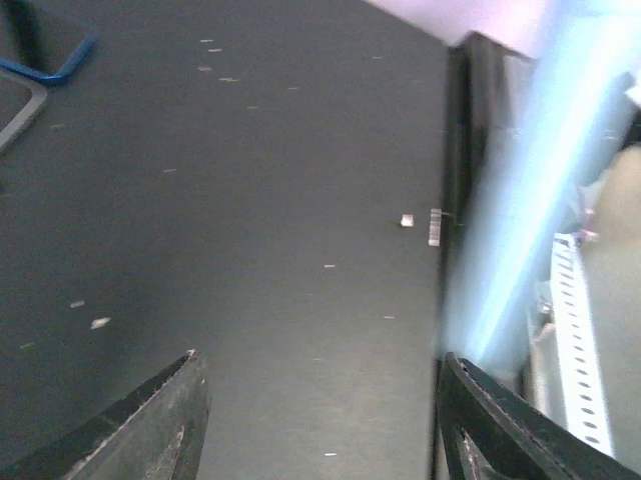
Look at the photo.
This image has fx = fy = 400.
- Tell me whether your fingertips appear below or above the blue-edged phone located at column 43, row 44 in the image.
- below
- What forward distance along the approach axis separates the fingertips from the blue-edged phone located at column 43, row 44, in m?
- 0.276m
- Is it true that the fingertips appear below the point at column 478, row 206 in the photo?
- yes
